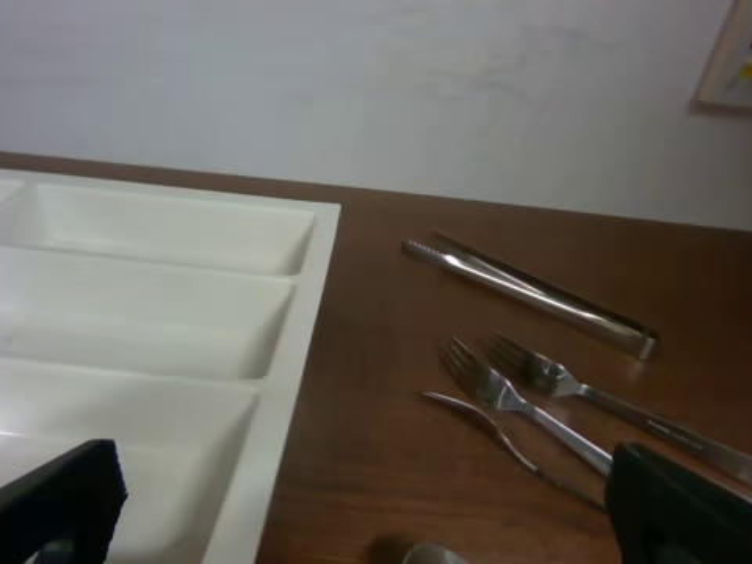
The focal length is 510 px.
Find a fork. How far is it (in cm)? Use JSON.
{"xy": [528, 365], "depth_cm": 35.1}
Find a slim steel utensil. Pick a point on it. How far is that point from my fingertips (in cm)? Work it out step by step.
Where the fingertips would meet: pixel (357, 466), depth ≈ 9.5 cm
Slim steel utensil: pixel (462, 259), depth ≈ 47.2 cm
Forward = object depth - fingertip depth = 47.2 - 9.5 = 37.7 cm
Right of the fingertips ≈ 9.7 cm
Down from the fingertips ≈ -5.4 cm
Total distance = sqrt(forward^2 + right^2 + down^2) = sqrt(37.7^2 + 9.7^2 + (-5.4)^2) = 39.3 cm
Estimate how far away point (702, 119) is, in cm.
55.1
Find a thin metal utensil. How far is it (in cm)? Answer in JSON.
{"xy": [462, 406], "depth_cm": 32.3}
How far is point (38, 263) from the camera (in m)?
0.346
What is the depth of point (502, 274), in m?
0.452
